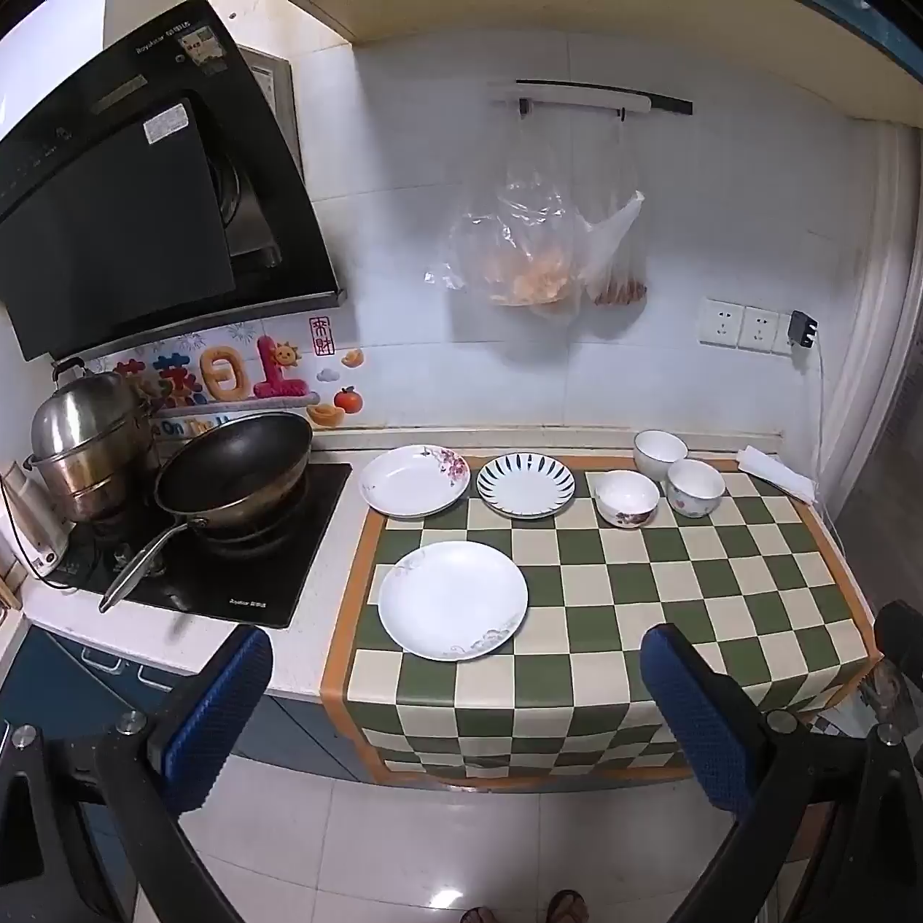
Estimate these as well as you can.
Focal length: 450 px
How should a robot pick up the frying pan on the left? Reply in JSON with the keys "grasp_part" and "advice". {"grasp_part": "handle", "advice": "Grip the long handle firmly, keep the pan level while lifting, and avoid touching the pan body in case it is hot."}
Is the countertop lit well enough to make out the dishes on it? Yes, the lighting is good enough to see the dishes clearly.
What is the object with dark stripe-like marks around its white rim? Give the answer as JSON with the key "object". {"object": "plate"}
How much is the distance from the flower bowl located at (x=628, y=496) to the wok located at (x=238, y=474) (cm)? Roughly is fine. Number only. 73
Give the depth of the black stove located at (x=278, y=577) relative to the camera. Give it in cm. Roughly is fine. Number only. 69
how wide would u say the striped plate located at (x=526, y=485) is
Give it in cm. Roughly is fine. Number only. 18
